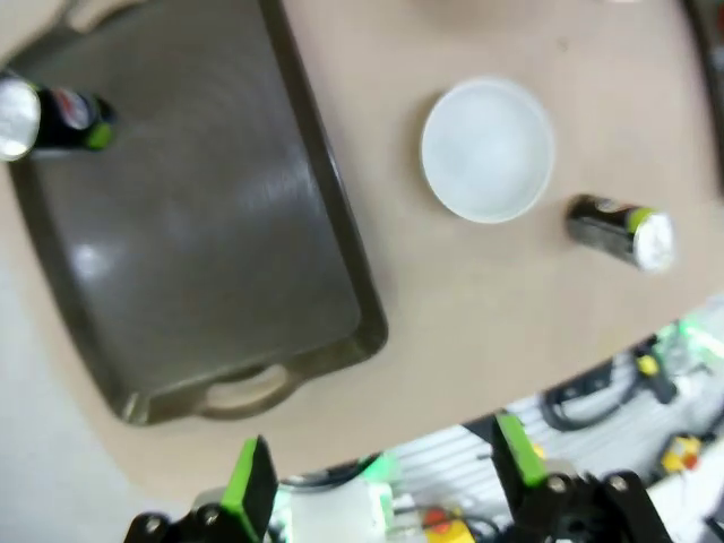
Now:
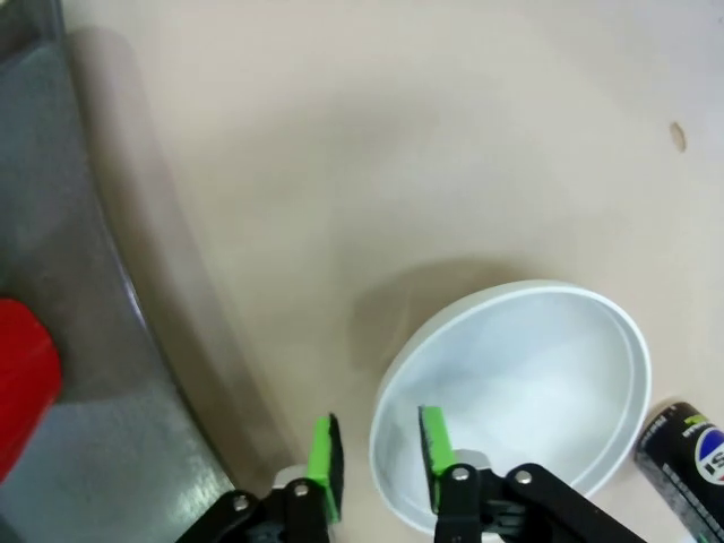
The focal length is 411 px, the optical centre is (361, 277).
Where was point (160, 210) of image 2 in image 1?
[309, 59]
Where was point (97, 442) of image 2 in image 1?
[237, 201]
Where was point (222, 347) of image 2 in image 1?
[335, 129]
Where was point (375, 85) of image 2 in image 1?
[413, 14]
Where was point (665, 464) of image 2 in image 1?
[583, 218]
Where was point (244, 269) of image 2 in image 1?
[352, 89]
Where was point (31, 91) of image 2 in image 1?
out of view
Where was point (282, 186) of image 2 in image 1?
[372, 52]
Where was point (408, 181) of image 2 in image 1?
[428, 55]
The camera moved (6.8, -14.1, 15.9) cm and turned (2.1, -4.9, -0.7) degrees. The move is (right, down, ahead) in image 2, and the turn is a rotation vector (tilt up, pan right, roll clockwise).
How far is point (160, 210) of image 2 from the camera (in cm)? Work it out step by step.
Same point in image 1: (309, 59)
Lens distortion: too large to triangulate
Estimated depth ≈ 15.3 cm
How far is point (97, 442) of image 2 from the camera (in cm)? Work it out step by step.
Same point in image 1: (237, 201)
Lens distortion: too large to triangulate
Estimated depth ≈ 17.7 cm
